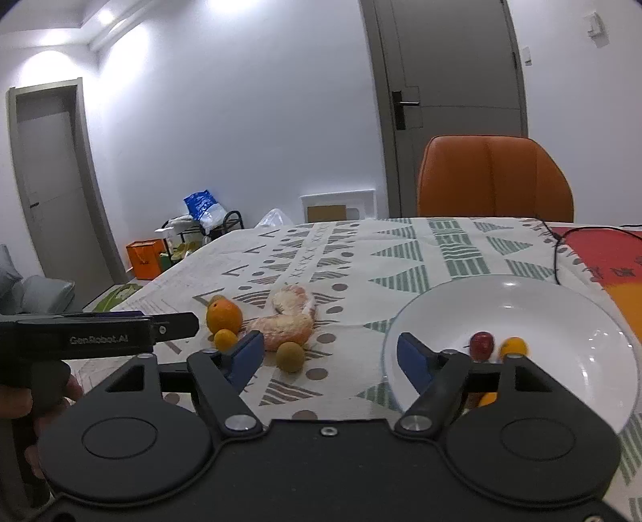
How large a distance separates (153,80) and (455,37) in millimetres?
2096

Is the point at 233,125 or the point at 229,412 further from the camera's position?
the point at 233,125

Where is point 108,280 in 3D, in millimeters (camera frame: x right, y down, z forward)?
(-2051, 142, 2214)

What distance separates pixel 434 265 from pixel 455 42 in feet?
5.26

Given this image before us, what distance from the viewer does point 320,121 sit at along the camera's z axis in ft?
5.28

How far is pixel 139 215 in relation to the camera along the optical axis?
7.245ft

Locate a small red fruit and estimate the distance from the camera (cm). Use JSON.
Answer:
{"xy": [480, 344], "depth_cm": 20.3}

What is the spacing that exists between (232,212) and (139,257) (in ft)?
3.60

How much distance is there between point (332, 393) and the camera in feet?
0.71

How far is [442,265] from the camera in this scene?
37.0 centimetres

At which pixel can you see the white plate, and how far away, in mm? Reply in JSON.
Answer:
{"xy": [562, 305], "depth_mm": 209}

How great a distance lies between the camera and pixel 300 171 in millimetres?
1769

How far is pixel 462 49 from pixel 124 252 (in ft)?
10.06

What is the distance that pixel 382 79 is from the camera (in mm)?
1420

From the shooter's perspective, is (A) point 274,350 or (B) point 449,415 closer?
(B) point 449,415

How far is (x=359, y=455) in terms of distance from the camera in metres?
0.05

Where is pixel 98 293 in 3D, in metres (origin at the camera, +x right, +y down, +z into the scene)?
(-2.086, 0.262, 2.105)

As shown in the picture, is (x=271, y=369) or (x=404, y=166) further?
(x=404, y=166)

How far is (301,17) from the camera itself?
1329 millimetres
